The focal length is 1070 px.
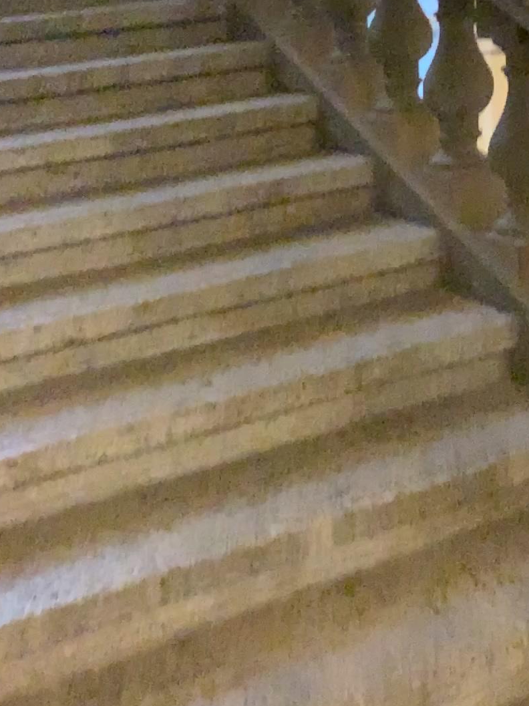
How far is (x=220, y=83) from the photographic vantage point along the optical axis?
134 inches

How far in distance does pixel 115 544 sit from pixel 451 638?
662 millimetres

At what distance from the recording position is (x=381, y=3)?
9.48ft

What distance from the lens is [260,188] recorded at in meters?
3.02

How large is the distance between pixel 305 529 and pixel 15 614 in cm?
56

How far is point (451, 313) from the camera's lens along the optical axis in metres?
2.64

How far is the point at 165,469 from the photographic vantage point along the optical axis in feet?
7.34

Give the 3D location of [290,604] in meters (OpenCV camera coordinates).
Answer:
(0.05, 0.49, 2.07)

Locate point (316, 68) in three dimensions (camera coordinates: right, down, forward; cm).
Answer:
(16, -88, 329)

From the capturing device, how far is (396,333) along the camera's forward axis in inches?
100

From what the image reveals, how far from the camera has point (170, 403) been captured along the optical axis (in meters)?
2.28

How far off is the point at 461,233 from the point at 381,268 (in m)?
0.23

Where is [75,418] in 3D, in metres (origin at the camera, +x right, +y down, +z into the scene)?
(-0.40, 0.14, 2.25)

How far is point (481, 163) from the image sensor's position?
8.80 ft

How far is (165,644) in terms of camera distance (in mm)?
1977
